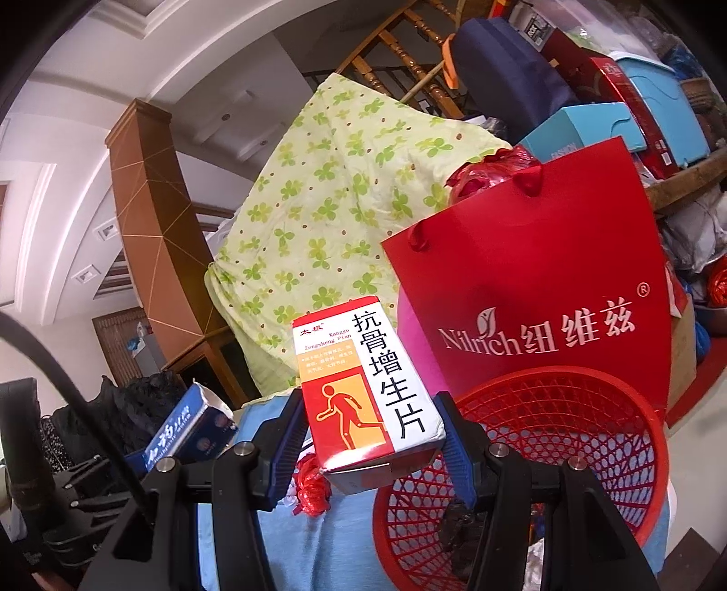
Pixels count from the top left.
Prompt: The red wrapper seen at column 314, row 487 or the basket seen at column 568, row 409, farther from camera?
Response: The red wrapper

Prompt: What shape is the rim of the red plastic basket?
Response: Round

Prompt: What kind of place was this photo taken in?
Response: It was taken indoors, in a cluttered room with a white ceiling.

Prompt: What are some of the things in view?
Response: A small medicine box, a red shopping bag, a plastic basket, a patterned cloth and a blue cloth

